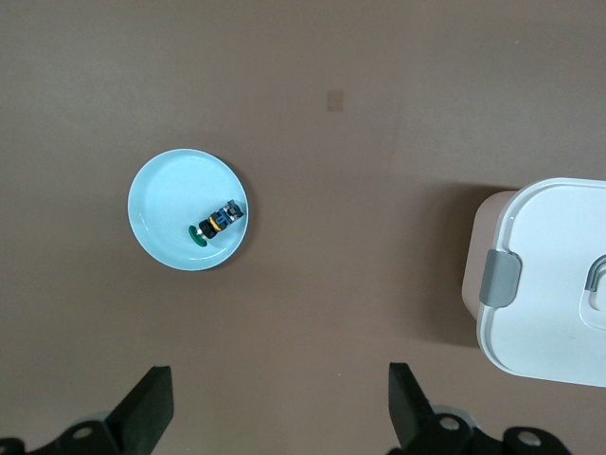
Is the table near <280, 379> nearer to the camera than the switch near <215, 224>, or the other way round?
Going with the switch.
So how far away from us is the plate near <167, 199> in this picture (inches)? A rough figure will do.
Depth: 22in.
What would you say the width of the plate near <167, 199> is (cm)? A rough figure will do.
Something like 19cm.
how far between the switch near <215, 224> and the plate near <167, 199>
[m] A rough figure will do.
That's roughly 0.10m.
